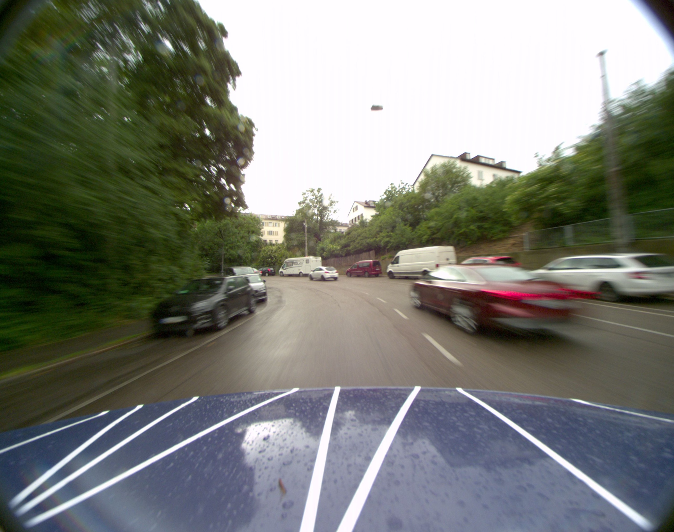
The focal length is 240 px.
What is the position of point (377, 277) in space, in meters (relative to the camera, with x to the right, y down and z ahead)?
(4.51, 0.94, 26.88)

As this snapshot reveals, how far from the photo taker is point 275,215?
7960 cm

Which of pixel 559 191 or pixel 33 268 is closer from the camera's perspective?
pixel 33 268

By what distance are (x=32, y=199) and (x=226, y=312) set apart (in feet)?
14.3

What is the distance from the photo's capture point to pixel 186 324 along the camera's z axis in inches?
232

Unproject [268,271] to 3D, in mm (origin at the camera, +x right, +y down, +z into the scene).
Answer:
(-11222, 401, 38049)

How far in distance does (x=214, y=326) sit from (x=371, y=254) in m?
27.4

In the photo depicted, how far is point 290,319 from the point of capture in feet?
26.1

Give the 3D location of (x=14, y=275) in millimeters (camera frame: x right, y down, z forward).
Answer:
(-6940, 138, 5066)

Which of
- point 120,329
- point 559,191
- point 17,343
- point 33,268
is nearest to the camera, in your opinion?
point 17,343

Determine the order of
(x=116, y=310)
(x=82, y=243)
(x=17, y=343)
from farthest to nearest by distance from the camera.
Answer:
(x=116, y=310) → (x=82, y=243) → (x=17, y=343)

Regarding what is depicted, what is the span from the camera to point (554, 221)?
13.4m

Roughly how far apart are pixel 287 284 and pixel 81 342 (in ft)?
54.9

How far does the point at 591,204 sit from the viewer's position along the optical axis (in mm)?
13696

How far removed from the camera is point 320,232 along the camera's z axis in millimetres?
74539

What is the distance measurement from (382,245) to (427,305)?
23.3 meters

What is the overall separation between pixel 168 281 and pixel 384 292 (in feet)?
34.4

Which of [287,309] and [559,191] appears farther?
[559,191]

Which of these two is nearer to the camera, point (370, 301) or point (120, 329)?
point (120, 329)

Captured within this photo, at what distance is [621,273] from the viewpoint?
6.93m

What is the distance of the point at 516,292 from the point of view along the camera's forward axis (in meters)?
3.72

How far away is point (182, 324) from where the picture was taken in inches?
232

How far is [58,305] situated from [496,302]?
1004 cm
